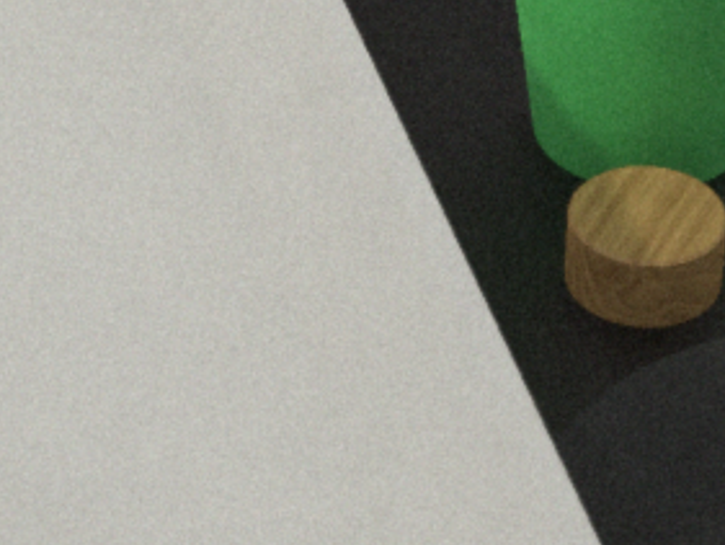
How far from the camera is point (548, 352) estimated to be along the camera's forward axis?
0.72 meters

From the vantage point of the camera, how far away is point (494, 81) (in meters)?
0.81

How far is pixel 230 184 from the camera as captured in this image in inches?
30.25

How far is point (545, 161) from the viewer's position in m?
0.78
